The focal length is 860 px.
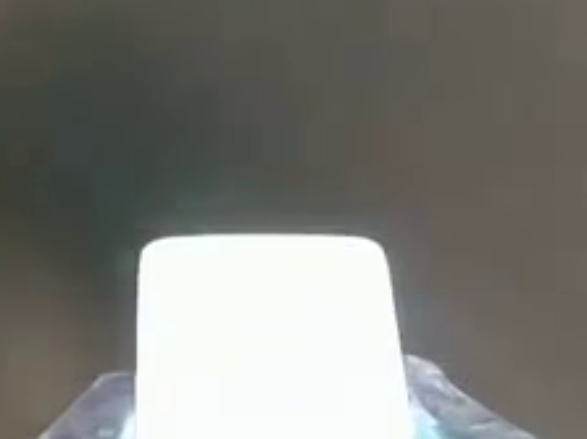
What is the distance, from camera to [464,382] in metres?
0.18

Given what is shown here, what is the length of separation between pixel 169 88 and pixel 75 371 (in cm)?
5.5

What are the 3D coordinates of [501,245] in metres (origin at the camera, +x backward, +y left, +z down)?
(-0.175, -0.040, 0.005)

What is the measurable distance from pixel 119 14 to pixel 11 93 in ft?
0.07

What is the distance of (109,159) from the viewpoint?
0.15 metres

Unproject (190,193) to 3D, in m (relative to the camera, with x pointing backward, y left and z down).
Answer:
(-0.155, 0.019, -0.005)

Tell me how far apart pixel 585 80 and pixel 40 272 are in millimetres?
109

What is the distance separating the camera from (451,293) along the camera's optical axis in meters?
0.17

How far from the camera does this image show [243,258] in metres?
0.10

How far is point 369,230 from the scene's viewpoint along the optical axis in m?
0.17

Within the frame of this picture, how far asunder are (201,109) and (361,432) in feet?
0.26

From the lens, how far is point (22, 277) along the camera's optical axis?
149 mm

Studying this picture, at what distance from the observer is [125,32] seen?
0.476 ft

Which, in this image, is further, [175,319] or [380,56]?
[380,56]

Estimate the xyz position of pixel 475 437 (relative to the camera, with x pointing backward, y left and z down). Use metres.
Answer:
(-0.086, -0.018, 0.022)

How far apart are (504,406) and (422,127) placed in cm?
6.3

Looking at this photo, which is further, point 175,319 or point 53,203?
point 53,203

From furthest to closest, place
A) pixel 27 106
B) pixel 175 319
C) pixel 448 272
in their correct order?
pixel 448 272 → pixel 27 106 → pixel 175 319

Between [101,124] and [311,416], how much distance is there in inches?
3.08

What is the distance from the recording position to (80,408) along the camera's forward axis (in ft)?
0.29

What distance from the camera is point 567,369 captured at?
186 mm

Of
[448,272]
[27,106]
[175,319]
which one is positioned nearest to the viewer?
[175,319]
